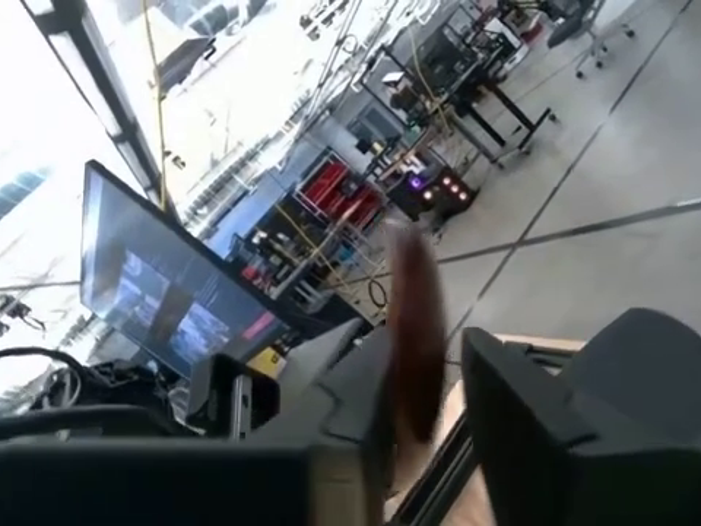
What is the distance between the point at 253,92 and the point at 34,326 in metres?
2.91

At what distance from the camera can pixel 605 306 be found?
2.04 metres

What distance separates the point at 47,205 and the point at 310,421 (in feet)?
13.96

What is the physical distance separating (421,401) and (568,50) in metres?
6.39

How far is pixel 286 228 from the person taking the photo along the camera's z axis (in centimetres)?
469.7

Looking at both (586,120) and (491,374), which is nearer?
(491,374)

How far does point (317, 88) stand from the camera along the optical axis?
4.76m

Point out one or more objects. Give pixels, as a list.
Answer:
- spoon (415, 344)

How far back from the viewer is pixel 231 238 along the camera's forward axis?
4591 millimetres

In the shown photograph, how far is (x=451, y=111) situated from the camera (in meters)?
4.86

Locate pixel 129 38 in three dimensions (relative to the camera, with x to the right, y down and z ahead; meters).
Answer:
(-1.392, -1.417, 3.088)

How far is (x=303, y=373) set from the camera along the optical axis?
108.8 centimetres

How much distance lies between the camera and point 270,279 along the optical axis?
4.64 metres

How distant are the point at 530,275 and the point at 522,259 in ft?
0.93

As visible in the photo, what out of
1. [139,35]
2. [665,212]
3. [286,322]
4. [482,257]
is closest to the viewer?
[286,322]

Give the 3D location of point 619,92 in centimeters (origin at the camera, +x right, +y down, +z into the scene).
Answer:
(221.5, -139.9, 371.7)

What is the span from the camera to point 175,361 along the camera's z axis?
1.19 m

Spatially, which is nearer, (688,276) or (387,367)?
(387,367)
